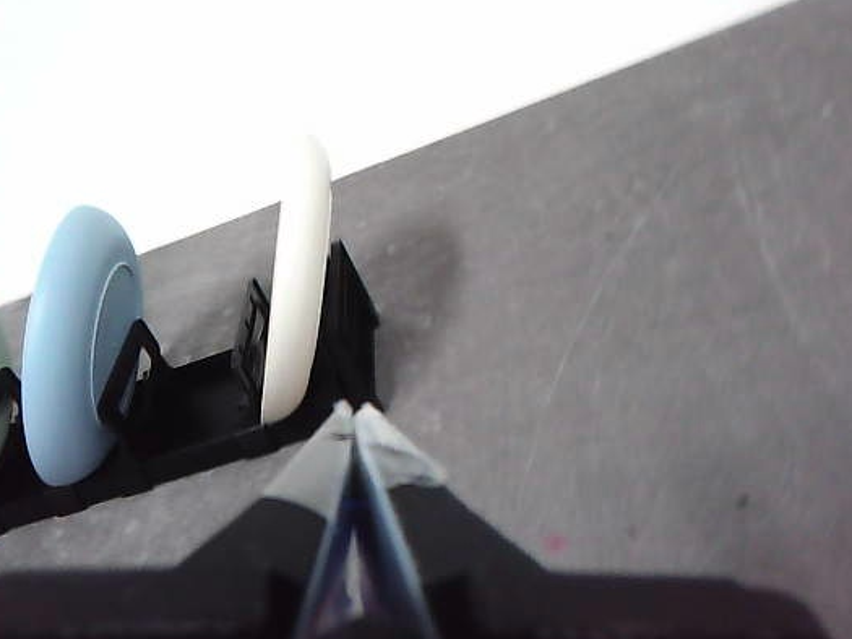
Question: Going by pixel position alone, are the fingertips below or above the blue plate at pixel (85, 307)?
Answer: The fingertips appear below the blue plate at pixel (85, 307) in the 2D image.

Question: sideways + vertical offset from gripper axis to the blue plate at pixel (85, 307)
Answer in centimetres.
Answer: To center the blue plate at pixel (85, 307) on the tool axis, the gripper moves 16.6 cm left and 10.3 cm down.

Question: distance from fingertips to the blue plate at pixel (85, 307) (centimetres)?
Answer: The Euclidean distance from the gripper fingertips to the blue plate at pixel (85, 307) is 36.2 cm.

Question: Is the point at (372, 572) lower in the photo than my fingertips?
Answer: Yes.

